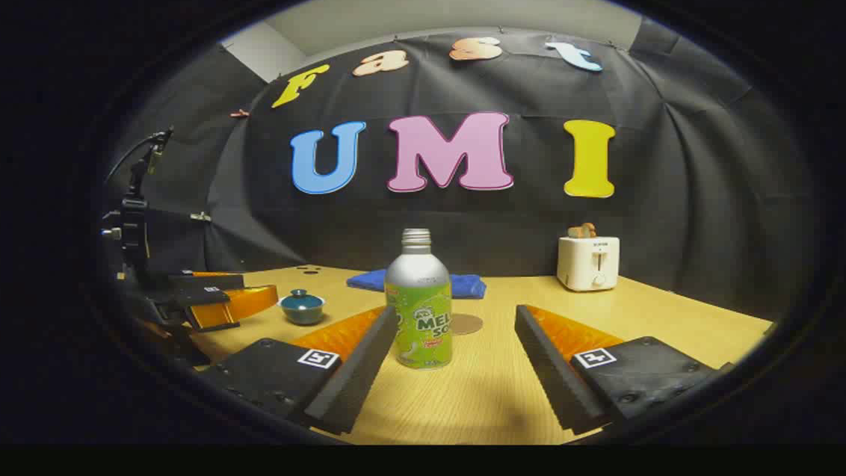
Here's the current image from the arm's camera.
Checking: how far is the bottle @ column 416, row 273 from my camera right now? approx. 19.3 cm
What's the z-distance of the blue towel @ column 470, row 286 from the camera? approx. 51.5 cm
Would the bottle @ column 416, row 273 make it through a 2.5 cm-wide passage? no
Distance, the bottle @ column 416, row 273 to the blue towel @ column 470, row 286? approx. 34.3 cm
